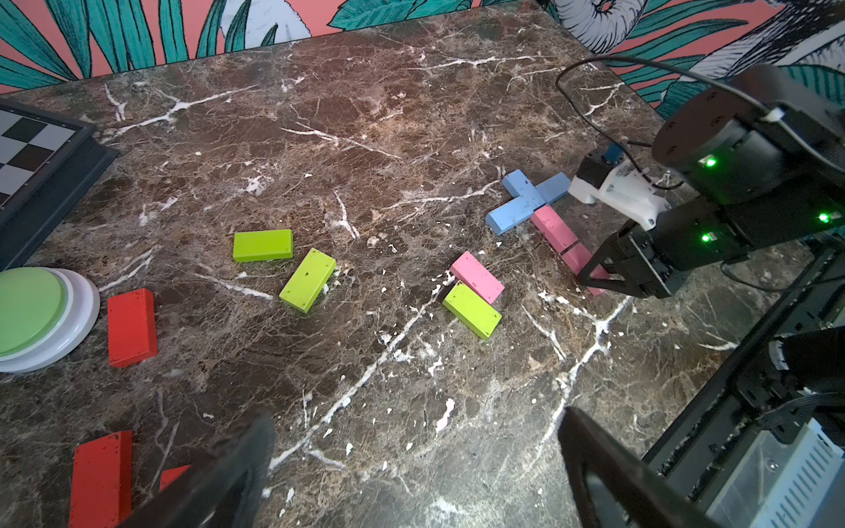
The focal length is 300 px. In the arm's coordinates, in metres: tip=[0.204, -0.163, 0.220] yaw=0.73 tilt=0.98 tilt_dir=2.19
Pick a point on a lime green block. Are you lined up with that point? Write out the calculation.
Lime green block: pixel (479, 316)
Going straight down, the gripper lands at: (378, 427)
Error right in the image ≈ 0.103 m
Error up in the image ≈ 0.100 m
Image right, in the arm's axes = (cos(yaw), sin(yaw)) = (cos(0.73), sin(0.73)) = (0.745, 0.667)
Image up, in the arm's axes = (-sin(yaw), cos(yaw)) = (-0.667, 0.745)
Move = error right × image right + error up × image up = 0.103 × (0.745, 0.667) + 0.100 × (-0.667, 0.745) = (0.010, 0.143) m
Goal = tip + move = (0.204, -0.163) + (0.010, 0.143) = (0.214, -0.020) m
Distance to move = √(0.010² + 0.143²) = 0.143 m
Lined up (within 0.02 m)? 0.143 ≥ 0.02, so no
